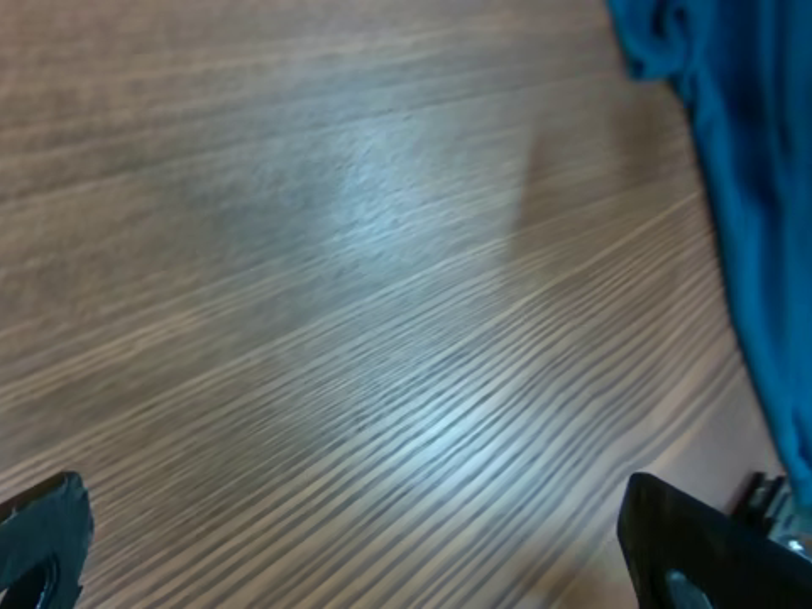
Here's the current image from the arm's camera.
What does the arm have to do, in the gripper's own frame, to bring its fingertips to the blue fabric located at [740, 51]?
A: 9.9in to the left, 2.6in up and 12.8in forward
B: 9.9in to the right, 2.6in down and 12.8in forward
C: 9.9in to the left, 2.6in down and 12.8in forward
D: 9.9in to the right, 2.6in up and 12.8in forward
D
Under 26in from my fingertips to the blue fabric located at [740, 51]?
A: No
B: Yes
B
